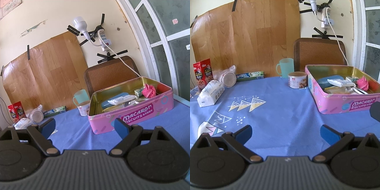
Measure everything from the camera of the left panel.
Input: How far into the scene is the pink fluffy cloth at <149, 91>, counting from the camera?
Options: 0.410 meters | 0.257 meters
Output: 0.410 meters
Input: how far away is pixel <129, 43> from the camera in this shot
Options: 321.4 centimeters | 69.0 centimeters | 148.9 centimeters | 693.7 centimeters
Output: 69.0 centimeters
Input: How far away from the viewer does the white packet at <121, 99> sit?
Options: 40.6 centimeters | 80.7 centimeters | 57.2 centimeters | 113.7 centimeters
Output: 40.6 centimeters
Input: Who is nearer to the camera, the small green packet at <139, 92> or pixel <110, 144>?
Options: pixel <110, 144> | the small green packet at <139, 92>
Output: pixel <110, 144>
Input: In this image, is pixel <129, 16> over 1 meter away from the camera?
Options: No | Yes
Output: No
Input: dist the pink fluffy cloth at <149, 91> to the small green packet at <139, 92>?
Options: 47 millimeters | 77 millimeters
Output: 77 millimeters
